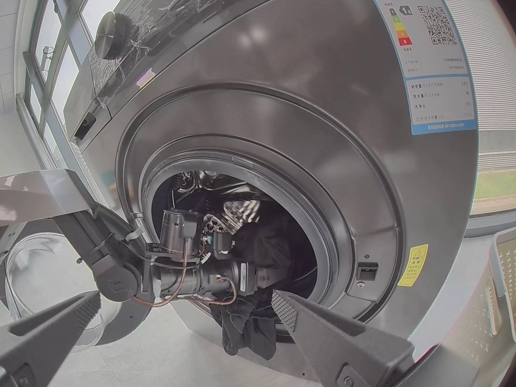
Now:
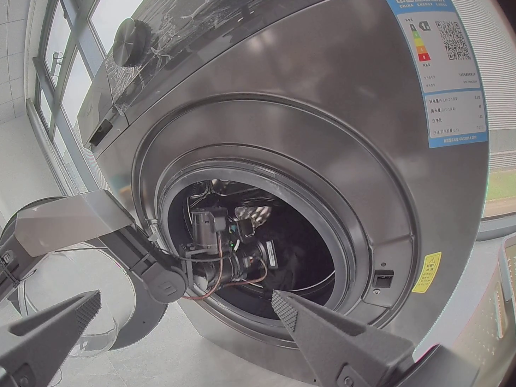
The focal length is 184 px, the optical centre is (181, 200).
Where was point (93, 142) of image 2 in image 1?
[78, 136]
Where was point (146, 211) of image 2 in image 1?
[132, 205]
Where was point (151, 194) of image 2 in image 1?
[136, 188]
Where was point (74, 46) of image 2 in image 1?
[64, 40]
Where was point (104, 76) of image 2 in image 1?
[88, 69]
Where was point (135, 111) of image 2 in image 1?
[117, 103]
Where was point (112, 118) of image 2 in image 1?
[94, 111]
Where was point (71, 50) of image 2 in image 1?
[62, 44]
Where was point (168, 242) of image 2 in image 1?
[153, 236]
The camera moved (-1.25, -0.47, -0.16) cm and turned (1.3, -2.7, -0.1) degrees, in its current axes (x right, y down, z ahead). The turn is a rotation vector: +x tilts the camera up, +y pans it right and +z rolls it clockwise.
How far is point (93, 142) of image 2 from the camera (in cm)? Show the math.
Same point in image 1: (78, 136)
Lens distortion: too large to triangulate
Estimated depth ≈ 35.7 cm
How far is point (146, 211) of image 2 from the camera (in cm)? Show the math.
Same point in image 1: (132, 205)
Lens distortion: small
Corrected for the turn = (132, 205) rotated by (-1.3, 2.7, 0.1) degrees = (141, 209)
Shift in x = 141 - 146 = -5 px, too small to triangulate
Estimated depth ≈ 37.1 cm
